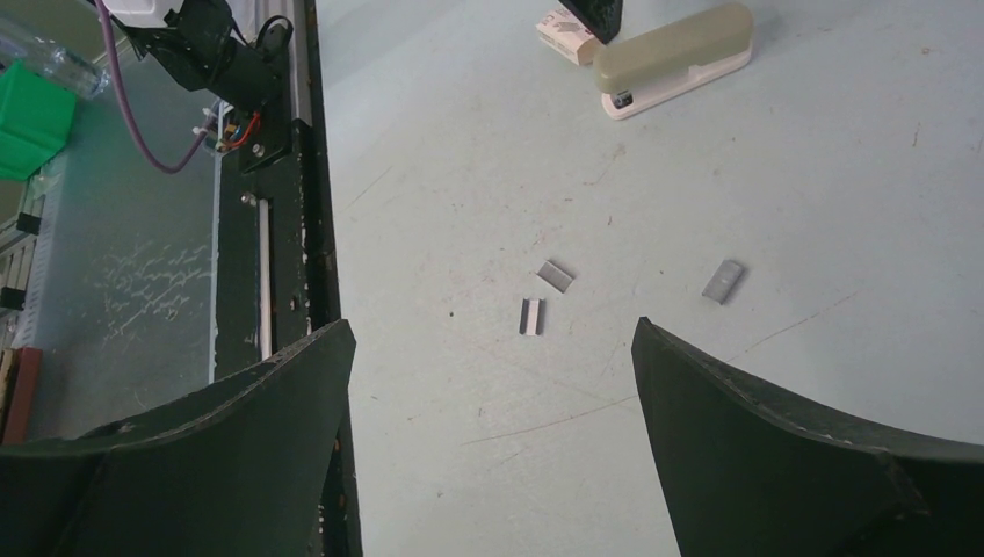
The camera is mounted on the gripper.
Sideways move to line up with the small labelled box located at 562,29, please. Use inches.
right by 2.2 in
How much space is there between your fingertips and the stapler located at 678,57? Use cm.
28.1 cm
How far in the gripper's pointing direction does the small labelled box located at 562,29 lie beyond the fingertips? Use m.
0.326 m
